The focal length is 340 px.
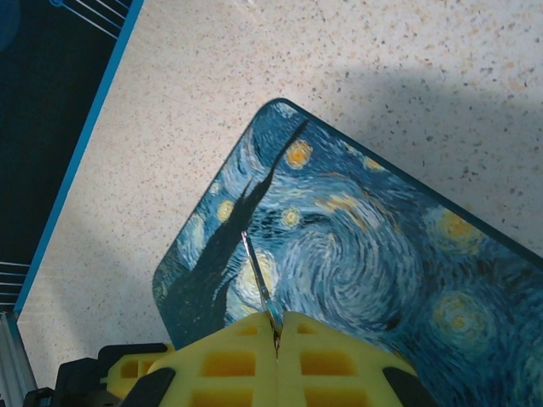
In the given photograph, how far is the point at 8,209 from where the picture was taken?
1.797 ft

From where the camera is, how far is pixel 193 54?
0.379m

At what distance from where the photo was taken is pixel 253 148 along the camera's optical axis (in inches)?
6.37

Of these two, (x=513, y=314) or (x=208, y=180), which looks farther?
(x=208, y=180)

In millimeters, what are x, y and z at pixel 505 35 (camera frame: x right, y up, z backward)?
(122, 88, -173)

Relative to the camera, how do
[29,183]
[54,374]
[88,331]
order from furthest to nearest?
[29,183], [54,374], [88,331]

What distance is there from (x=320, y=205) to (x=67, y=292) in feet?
1.429

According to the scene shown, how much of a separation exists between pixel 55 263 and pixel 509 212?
1.806 ft

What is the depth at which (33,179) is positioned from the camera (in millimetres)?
560

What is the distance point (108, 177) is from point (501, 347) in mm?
459

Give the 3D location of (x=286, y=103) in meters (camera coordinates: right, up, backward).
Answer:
(0.007, 0.046, -0.156)

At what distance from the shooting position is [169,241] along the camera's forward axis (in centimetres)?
31.7

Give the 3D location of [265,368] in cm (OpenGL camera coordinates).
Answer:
(-0.1, -3.2, -6.4)

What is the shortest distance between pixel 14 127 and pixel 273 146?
0.559 m

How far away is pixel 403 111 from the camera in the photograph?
0.653 ft

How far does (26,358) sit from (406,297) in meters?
0.575

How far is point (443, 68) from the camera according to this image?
0.190m

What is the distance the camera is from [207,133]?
1.054 feet

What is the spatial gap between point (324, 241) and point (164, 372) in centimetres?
7.6

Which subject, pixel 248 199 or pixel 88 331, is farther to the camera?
pixel 88 331

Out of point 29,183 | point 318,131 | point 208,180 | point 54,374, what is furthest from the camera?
point 29,183

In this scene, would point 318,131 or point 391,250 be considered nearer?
point 391,250

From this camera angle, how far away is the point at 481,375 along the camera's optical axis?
3.33 inches
